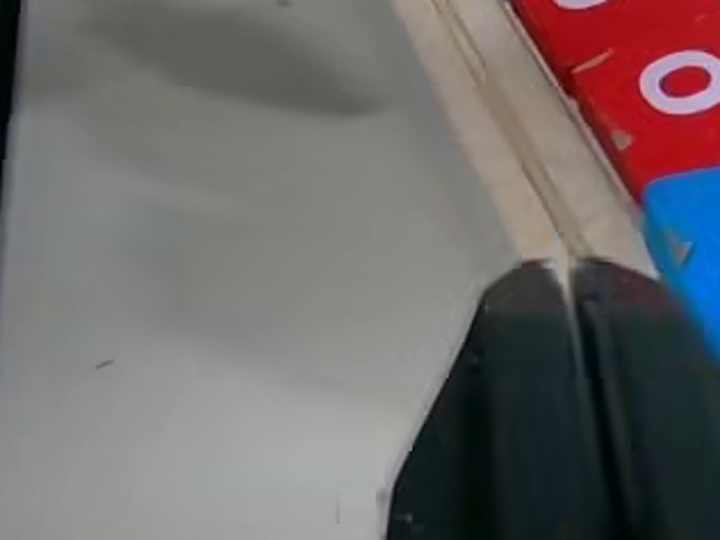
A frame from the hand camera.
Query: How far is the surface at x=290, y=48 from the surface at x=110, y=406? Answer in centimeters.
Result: Best guess: 7.7 cm.
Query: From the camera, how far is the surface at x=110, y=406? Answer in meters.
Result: Roughly 0.147 m.
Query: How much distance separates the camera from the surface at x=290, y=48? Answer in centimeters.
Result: 18.0 cm or so.
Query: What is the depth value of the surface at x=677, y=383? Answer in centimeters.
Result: The surface at x=677, y=383 sits about 6.9 cm away.
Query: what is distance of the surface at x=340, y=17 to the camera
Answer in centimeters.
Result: It's roughly 18.1 cm from the lens.
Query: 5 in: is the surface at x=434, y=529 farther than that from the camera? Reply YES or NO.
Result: NO
